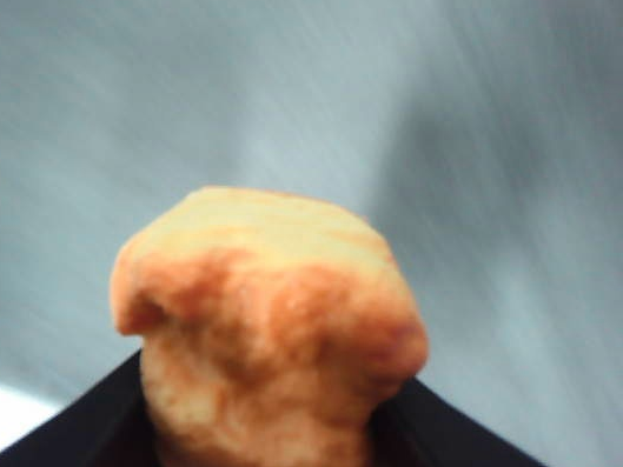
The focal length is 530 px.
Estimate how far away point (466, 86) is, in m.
0.23
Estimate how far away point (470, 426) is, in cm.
7.8
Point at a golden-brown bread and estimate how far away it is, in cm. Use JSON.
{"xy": [271, 306], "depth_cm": 7.7}
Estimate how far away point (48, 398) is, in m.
0.27
